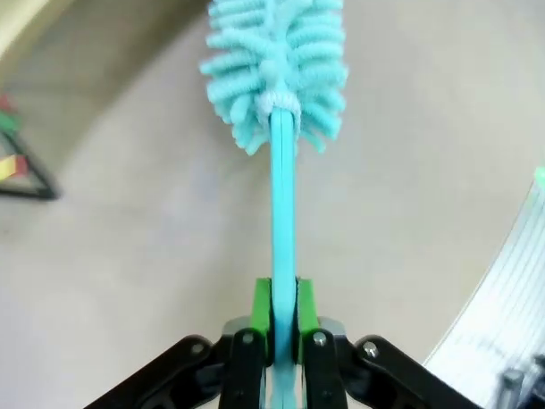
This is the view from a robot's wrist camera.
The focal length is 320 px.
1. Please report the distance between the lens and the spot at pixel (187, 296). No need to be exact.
About 27 centimeters.
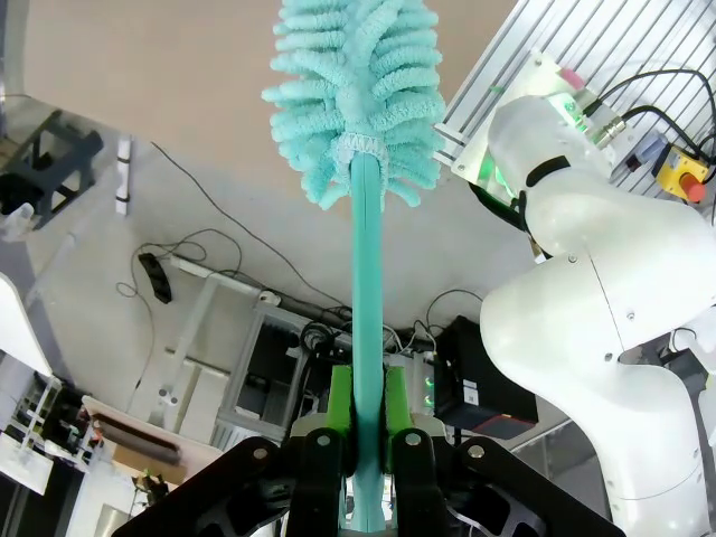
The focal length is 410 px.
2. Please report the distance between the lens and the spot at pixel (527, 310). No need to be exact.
About 34 centimeters.
